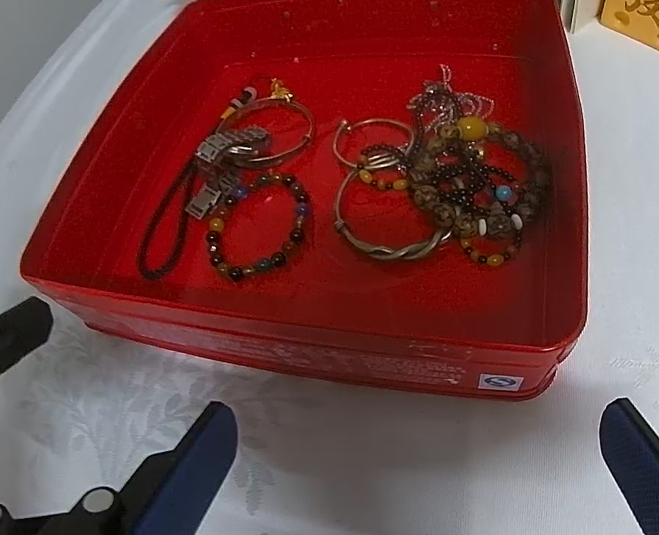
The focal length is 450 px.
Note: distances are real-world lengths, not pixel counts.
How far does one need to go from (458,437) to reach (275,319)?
0.299ft

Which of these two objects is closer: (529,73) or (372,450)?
(372,450)

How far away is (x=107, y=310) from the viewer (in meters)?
0.181

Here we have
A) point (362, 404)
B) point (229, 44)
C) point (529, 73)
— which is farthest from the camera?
point (229, 44)

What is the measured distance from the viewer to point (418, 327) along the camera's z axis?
0.642 ft

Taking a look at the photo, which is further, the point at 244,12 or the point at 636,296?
the point at 244,12

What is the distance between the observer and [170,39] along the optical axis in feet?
0.897

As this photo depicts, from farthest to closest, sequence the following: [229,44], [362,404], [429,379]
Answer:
[229,44], [362,404], [429,379]

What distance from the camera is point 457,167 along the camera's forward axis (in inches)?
8.60

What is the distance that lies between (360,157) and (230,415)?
0.534 ft

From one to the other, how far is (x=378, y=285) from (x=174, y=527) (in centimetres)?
15.1

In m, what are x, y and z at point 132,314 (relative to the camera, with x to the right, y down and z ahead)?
(-0.081, 0.018, 0.172)

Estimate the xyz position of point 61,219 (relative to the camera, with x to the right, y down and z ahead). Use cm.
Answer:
(-14.8, -2.6, 21.6)

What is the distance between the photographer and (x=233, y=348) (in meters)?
0.178

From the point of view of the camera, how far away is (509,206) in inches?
7.84

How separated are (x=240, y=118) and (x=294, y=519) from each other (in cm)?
24.4

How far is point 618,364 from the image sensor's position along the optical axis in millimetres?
161

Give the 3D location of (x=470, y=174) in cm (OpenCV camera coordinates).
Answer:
(7.0, -4.8, 21.6)

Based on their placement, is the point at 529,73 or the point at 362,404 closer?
the point at 362,404

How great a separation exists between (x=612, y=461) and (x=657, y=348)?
0.344 ft

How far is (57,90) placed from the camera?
43.2 centimetres

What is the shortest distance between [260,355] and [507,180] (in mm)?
148

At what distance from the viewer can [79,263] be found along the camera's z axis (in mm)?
232
